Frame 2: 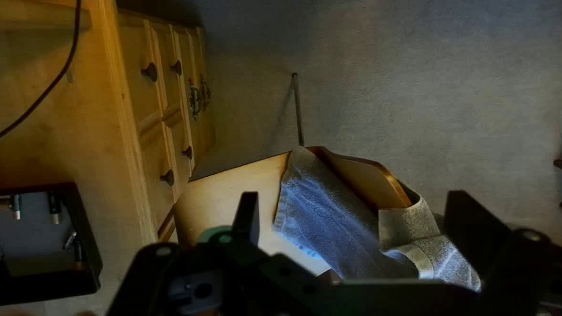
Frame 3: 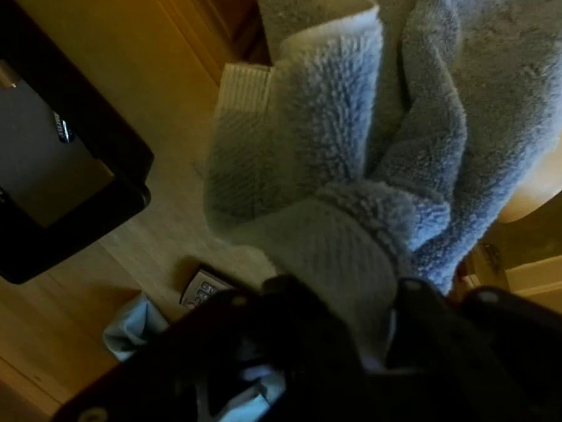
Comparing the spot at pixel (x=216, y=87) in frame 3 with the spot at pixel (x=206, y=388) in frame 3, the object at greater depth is the spot at pixel (x=216, y=87) in frame 3.
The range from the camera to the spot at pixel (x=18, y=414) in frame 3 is 0.58 m.
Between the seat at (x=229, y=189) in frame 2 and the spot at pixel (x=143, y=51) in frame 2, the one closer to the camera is the spot at pixel (x=143, y=51) in frame 2.
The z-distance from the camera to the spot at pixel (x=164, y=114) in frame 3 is 0.31 m.
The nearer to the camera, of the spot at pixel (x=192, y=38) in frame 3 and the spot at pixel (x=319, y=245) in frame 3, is the spot at pixel (x=319, y=245) in frame 3.
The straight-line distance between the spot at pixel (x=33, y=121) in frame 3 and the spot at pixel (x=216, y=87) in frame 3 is 0.14 m.
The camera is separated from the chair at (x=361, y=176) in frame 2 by 0.58 m.
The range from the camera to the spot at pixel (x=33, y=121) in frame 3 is 0.32 m.
